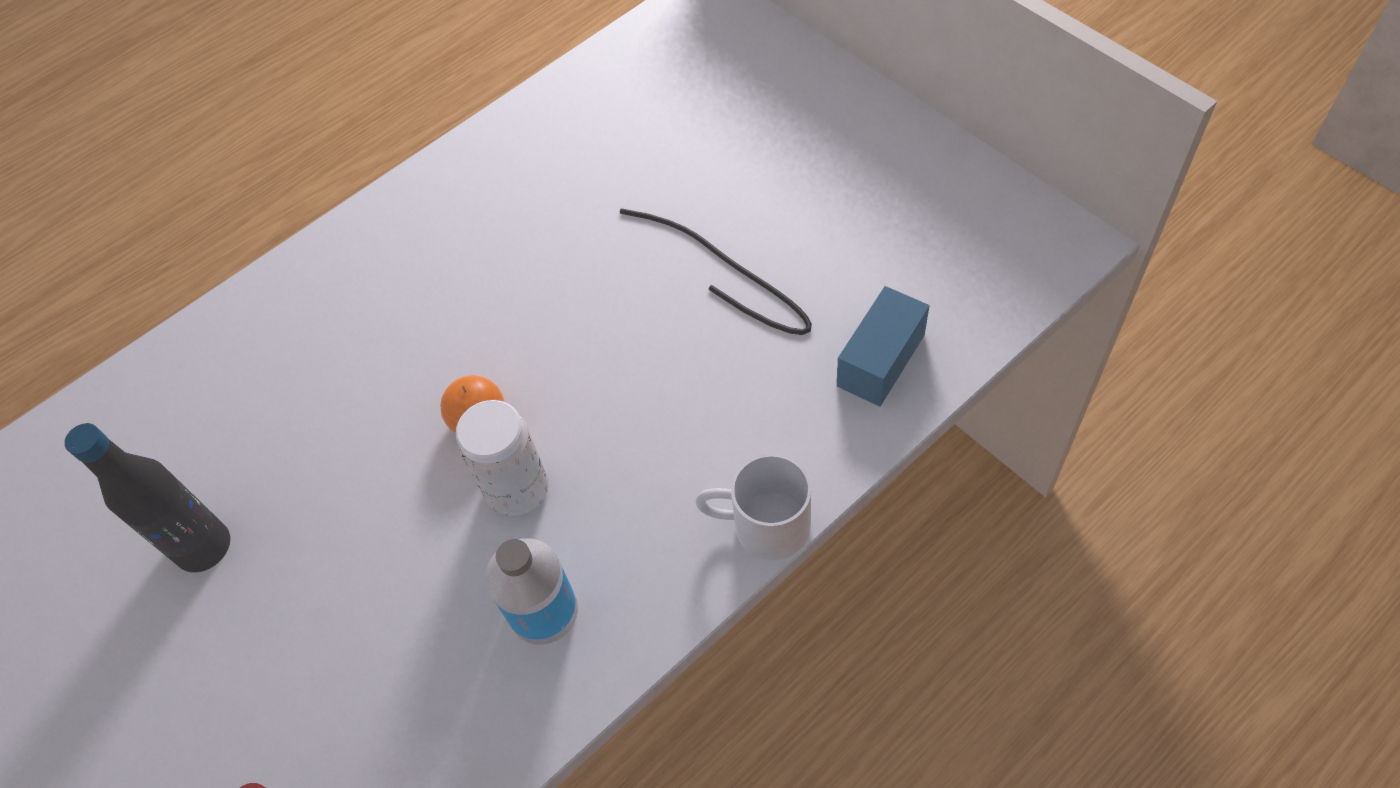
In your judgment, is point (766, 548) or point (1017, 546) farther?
point (1017, 546)

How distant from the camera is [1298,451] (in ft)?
6.01

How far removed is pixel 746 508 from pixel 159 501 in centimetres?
55.7

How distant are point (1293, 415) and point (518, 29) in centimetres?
171.7

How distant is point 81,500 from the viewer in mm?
1222

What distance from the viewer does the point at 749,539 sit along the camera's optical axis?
1.10 meters

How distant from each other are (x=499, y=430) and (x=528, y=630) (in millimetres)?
189

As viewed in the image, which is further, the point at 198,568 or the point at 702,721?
the point at 702,721

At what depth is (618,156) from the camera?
1418 mm

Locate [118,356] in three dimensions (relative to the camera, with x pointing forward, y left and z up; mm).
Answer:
(1318, 672, 43)

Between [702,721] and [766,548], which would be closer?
[766,548]

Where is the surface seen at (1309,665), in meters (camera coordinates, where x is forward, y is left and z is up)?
(1.657, -0.886, -0.394)

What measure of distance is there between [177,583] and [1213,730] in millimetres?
1373

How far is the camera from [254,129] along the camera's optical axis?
2.39 metres

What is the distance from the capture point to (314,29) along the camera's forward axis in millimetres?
2541

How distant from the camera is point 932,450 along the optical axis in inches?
74.17

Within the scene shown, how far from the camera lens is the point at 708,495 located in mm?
1092
